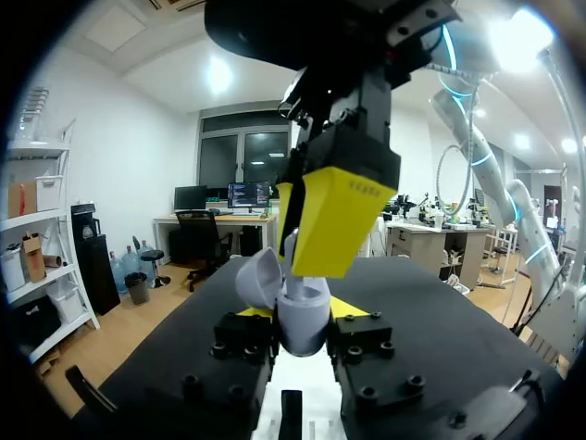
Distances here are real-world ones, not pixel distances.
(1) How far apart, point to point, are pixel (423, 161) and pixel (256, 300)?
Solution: 10.5 ft.
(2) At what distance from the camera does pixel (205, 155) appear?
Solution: 9.8 ft.
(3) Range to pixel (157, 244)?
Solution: 7.3 ft.
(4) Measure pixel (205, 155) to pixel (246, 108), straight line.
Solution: 3.4 ft.
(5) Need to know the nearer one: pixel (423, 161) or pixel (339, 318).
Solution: Pixel (339, 318).
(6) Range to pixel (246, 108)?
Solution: 8.9 ft.
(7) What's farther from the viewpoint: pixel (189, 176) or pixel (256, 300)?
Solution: Pixel (189, 176).
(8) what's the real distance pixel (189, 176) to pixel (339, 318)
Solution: 11.2 ft.
